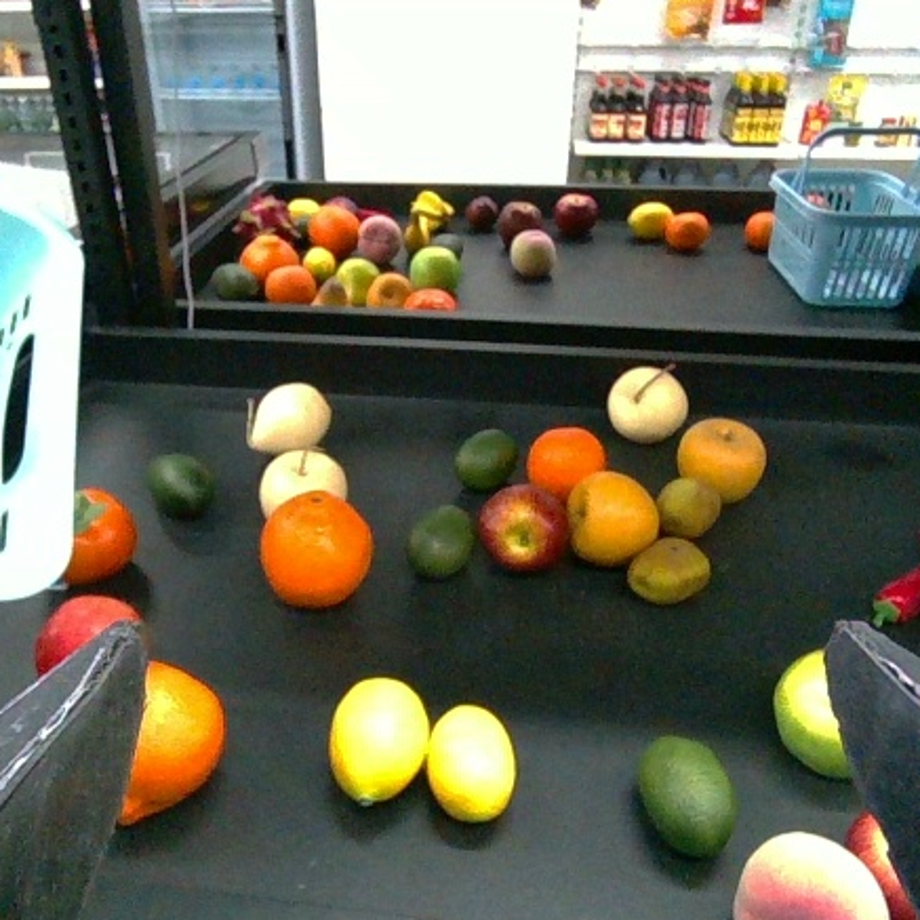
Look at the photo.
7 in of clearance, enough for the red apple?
Yes
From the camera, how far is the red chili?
27.7 in, roughly.
